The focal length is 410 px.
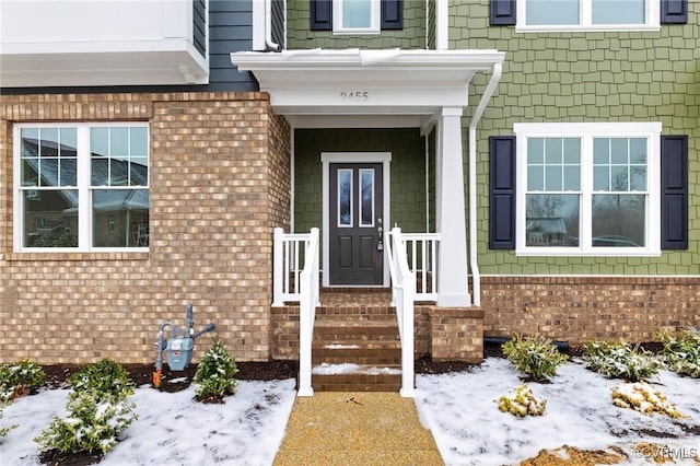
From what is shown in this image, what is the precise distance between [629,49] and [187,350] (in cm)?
676

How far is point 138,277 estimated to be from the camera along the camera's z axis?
474cm

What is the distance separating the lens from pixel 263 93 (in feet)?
15.6

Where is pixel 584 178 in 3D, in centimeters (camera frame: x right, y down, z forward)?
(314, -73, 543)

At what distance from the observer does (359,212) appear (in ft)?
21.2

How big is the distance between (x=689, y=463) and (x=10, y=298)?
663 cm

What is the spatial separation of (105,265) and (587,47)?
677 cm

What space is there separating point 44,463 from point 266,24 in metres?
4.61

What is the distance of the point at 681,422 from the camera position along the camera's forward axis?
335 centimetres

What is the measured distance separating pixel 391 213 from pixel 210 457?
4.30m

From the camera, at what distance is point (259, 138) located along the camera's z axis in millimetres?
4730

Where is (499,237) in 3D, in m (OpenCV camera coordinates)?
(2.01, 0.07, 5.45)

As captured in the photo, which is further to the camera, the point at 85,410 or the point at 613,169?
the point at 613,169

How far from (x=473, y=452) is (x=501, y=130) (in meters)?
4.11

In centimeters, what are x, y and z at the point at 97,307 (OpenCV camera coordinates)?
(-295, 88, 475)

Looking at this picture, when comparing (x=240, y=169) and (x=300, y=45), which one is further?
(x=300, y=45)

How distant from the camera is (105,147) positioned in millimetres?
4859

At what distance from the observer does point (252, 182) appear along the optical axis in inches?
186

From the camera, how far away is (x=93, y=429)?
2895 millimetres

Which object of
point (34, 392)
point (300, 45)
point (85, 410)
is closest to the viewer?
point (85, 410)

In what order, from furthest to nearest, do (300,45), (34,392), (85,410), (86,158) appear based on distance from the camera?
(300,45)
(86,158)
(34,392)
(85,410)

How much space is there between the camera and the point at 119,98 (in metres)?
4.74

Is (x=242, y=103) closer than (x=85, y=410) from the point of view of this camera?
No
